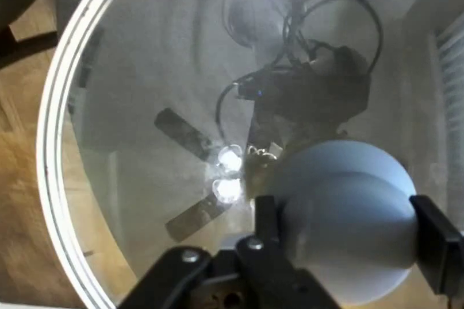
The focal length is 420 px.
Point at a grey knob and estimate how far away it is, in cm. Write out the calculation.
Position in the image: (350, 250)
Edges: (322, 142), (377, 299)
Apparent size = √((377 − 322)² + (299 − 142)²) = 166 px
True size ≈ 5.9 cm
Depth = focal length × true size ÷ apparent size = 420 × 5.9 ÷ 166 = 14.9 cm
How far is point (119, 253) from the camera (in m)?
0.215
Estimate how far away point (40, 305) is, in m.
1.793
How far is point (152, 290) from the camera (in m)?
0.102
